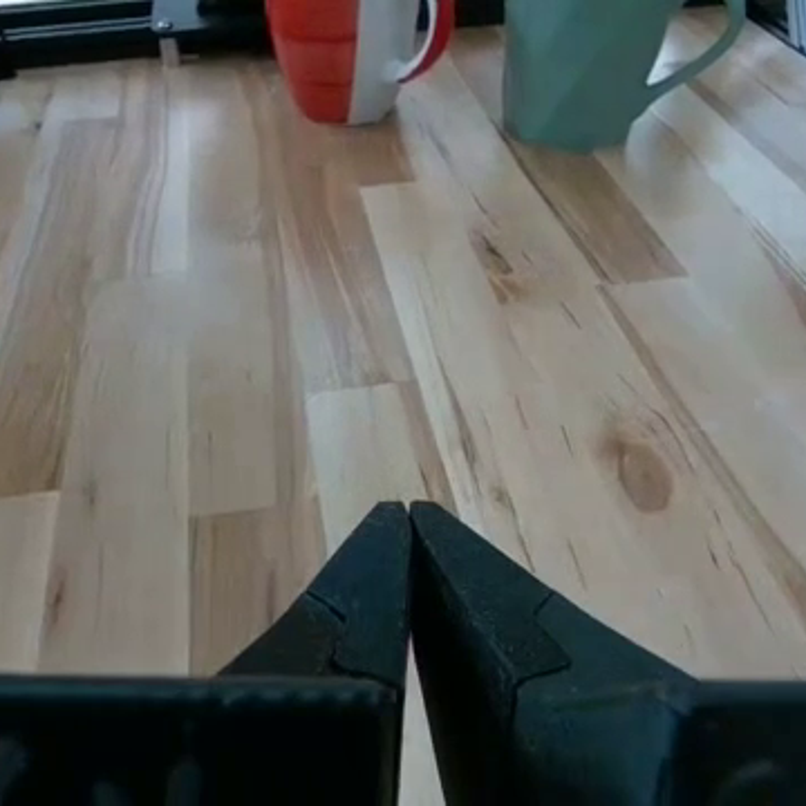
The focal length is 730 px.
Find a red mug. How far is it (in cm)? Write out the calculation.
Location: (345, 41)
Edges: (280, 62), (433, 62)
Span in pixels = 433 - 280 = 153 px
Physical span ≈ 8.7 cm
Depth = focal length × physical span / span in pixels = 730 × 8.7 / 153 = 41.5 cm
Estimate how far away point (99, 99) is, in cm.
45.9
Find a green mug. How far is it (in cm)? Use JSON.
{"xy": [583, 43], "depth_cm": 35.3}
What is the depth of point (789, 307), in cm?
30.2
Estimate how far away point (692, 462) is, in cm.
24.8
